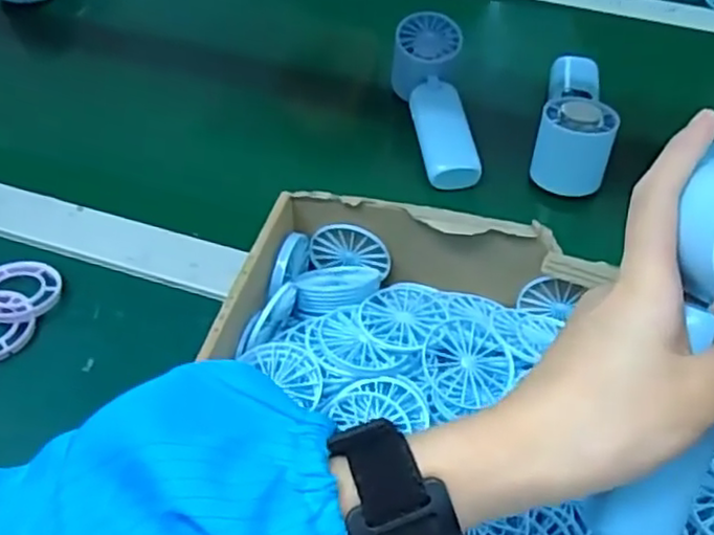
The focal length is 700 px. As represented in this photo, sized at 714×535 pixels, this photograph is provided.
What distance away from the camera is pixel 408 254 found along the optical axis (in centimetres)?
42.4

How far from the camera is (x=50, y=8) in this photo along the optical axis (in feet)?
2.433

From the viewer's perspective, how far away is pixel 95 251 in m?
0.486

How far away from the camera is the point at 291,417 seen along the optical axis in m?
0.253

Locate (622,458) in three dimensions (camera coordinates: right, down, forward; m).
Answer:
(0.089, 0.064, 0.231)

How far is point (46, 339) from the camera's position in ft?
1.466

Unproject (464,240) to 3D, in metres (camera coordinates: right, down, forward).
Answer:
(0.061, -0.015, 0.400)

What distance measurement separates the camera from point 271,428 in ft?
0.787

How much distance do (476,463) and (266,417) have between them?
0.074 meters

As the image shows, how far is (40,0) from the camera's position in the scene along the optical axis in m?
0.732

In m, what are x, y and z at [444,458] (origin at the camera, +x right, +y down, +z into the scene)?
(0.029, 0.064, 0.234)

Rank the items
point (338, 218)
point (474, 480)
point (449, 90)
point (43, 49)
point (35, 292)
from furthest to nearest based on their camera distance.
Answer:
point (43, 49) → point (449, 90) → point (35, 292) → point (338, 218) → point (474, 480)

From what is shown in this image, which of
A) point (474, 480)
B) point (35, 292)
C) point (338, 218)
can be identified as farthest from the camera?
point (35, 292)

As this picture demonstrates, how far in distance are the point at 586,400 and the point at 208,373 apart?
0.434 ft

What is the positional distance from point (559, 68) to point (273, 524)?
1.635 feet

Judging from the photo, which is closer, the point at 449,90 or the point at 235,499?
the point at 235,499

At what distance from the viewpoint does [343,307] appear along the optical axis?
401 mm

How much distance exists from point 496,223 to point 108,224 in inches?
11.03

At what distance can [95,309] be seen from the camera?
460mm

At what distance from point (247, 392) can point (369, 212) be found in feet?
0.578

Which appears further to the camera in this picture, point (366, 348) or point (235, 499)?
point (366, 348)

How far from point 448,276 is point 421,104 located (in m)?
0.190

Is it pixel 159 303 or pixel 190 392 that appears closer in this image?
pixel 190 392
